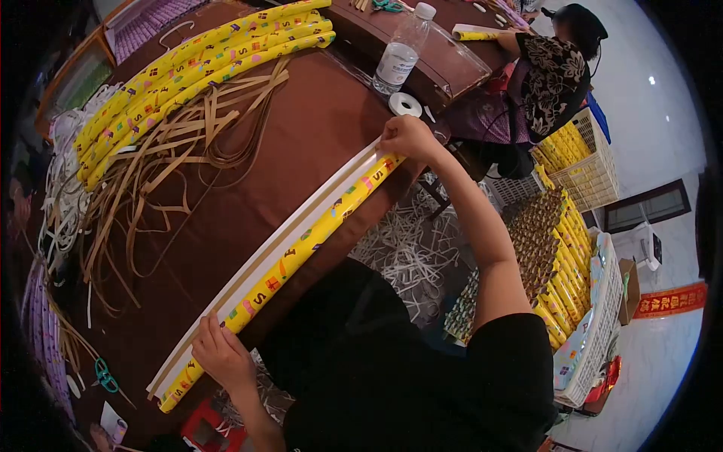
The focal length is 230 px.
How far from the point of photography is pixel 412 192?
1239mm

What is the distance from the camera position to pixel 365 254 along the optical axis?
1.152 meters

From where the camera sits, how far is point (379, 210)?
15.37 inches

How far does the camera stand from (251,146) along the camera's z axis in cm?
34.8

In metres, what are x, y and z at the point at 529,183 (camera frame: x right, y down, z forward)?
(1.039, -0.270, 1.132)

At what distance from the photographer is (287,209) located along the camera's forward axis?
352mm

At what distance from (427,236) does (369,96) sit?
953 mm

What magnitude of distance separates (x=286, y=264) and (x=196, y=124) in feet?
1.073

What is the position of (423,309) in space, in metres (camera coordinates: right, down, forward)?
(0.345, 0.453, 1.186)

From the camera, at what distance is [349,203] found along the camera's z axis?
0.351 metres

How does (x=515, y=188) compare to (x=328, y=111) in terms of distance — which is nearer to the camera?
(x=328, y=111)

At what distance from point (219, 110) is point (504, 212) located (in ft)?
3.551

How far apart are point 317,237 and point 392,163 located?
0.174 meters

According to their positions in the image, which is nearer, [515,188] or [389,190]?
[389,190]

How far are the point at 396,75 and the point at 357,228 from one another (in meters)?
0.302

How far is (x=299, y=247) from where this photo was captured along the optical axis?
1.053 feet

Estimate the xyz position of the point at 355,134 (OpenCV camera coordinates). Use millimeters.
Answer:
(-10, -167, 399)

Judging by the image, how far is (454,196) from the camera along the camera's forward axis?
332 mm

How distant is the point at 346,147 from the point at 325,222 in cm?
14.5

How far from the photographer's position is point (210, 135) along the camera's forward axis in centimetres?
31.6
